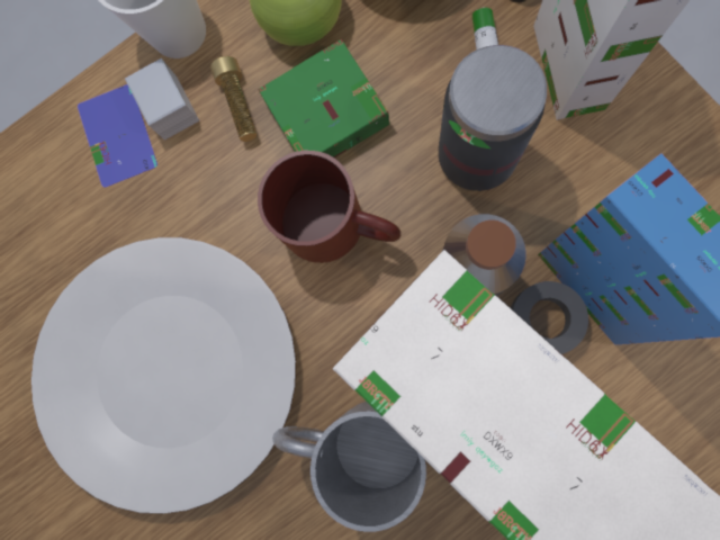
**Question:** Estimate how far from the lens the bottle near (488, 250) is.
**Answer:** about 37.5 cm

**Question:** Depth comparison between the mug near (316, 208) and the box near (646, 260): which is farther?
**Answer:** the mug

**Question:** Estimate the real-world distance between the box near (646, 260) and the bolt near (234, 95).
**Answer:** about 35.9 cm

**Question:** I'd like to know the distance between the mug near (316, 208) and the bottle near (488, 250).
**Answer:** about 18.7 cm

